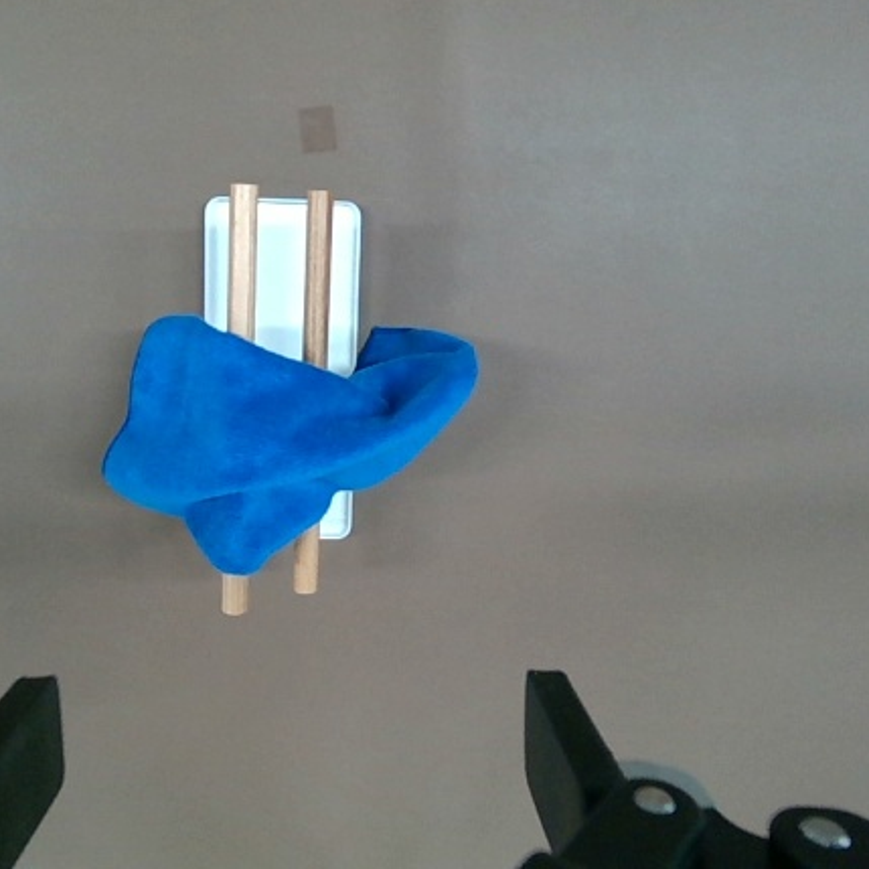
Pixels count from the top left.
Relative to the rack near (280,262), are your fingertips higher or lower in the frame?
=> Lower.
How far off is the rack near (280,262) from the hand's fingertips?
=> 0.33 meters.
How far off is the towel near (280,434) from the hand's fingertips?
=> 0.25 meters.
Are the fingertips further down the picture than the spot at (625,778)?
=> No.
